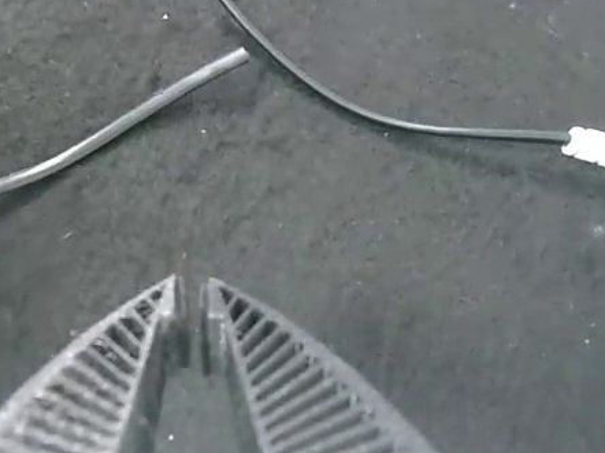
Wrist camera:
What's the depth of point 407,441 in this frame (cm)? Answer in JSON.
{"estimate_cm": 9.0}
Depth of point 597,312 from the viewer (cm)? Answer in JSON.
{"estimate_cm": 19.1}
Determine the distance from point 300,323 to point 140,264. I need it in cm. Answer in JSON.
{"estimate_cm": 5.1}
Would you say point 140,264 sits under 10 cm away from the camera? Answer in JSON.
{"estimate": false}
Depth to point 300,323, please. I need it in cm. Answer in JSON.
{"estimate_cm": 18.1}
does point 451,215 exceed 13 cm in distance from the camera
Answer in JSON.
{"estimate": true}
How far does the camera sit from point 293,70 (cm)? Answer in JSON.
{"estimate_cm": 20.4}
